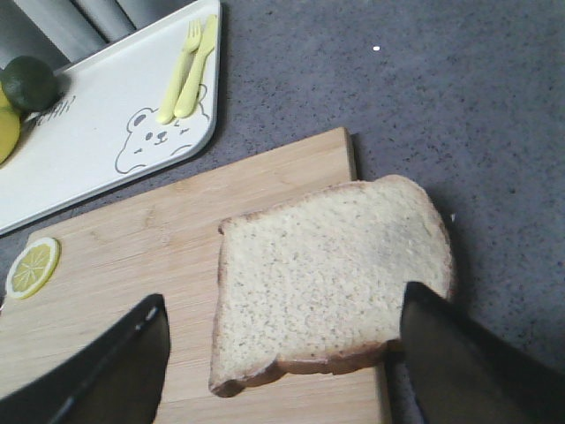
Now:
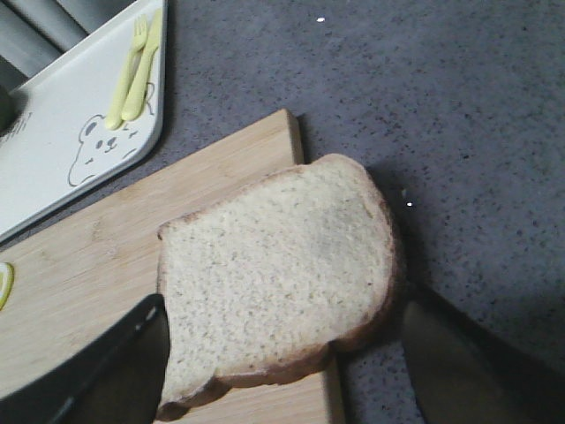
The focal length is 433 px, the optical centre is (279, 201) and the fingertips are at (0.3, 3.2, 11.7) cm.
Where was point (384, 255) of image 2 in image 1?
[442, 270]
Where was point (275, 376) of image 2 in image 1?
[334, 366]
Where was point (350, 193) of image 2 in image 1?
[410, 211]
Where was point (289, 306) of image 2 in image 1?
[349, 305]
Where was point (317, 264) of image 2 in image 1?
[377, 272]
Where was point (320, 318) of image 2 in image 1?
[380, 319]
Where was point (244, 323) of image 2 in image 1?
[306, 317]
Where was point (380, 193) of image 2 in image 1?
[439, 215]
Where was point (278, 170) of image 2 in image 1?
[341, 184]
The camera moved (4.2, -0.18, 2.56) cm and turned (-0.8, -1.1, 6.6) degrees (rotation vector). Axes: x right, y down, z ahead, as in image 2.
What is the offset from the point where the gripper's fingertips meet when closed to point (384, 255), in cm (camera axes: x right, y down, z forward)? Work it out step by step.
In image 1: (442, 270)
Lens distortion: small
Corrected for the turn = (442, 270) rotated by (0.8, 1.1, -6.6) degrees = (458, 245)
Disparity in x = 458 - 384 = 74 px
Pixels from centre = 458 - 279 = 179 px
Depth = (focal length * move right - pixels from centre * move ahead) / disparity = (433 * 4.2 - 179 * 2.56) / 74 = (1818.6 - 458.24) / 74 = 1360.36 / 74 = 18.4 cm
Right of the camera = (x - centre x) * depth / focal length = (384 - 279) * 18.4 / 433 = 4.5 cm
Down from the camera = (y - centre y) * depth / focal length = (255 - 201) * 18.4 / 433 = 2.3 cm
Offset = (right, down, depth) - fingertips = (4.5, 2.3, 18.4) - (0.3, 3.2, 11.7) = (4.2, -0.9, 6.7) cm
Between the fingers? no
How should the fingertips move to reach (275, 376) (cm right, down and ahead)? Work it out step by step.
In image 1: (334, 366)
Lens distortion: small
Corrected for the turn = (334, 366) rotated by (0.8, 1.1, -6.6) degrees = (360, 352)
Disparity in x = 360 - 275 = 85 px
Pixels from centre = 360 - 279 = 81 px
Depth = (focal length * move right - pixels from centre * move ahead) / disparity = (433 * 4.2 - 81 * 2.56) / 85 = (1818.6 - 207.36) / 85 = 1611.24 / 85 = 19.0 cm
Right of the camera = (x - centre x) * depth / focal length = (275 - 279) * 19.0 / 433 = -0.2 cm
Down from the camera = (y - centre y) * depth / focal length = (376 - 201) * 19.0 / 433 = 7.7 cm
Offset = (right, down, depth) - fingertips = (-0.2, 7.7, 19.0) - (0.3, 3.2, 11.7) = (-0.5, 4.5, 7.3) cm
Between the fingers? no
